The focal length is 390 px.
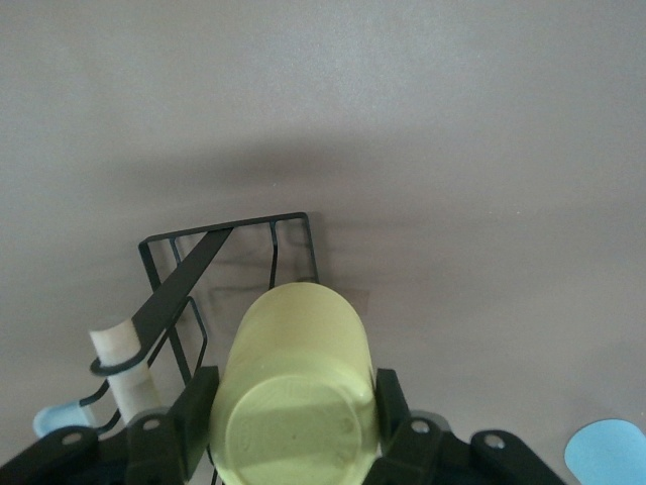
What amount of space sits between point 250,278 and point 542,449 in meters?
0.330

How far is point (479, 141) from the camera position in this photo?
0.934 ft

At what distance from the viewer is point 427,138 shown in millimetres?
284

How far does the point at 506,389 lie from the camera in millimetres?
356

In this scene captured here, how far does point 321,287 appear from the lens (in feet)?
0.694

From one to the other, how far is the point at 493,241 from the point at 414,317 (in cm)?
8.9

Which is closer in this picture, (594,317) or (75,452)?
(75,452)

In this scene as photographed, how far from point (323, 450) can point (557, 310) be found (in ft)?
0.934

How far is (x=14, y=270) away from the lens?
312 mm

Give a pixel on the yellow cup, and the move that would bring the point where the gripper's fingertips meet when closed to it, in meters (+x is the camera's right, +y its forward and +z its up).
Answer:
(298,388), offset (0.002, -0.039, 0.014)

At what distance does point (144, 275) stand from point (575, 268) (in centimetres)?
35.2

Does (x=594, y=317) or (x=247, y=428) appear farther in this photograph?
(x=594, y=317)

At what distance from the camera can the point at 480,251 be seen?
1.023 feet

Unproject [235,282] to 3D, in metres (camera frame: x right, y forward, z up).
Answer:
(-0.073, 0.317, -0.031)

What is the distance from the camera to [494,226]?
306 mm

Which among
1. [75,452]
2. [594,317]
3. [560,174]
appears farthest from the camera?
[594,317]

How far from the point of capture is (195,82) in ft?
0.883

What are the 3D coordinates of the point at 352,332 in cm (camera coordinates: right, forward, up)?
(1.2, 17.1, -3.9)
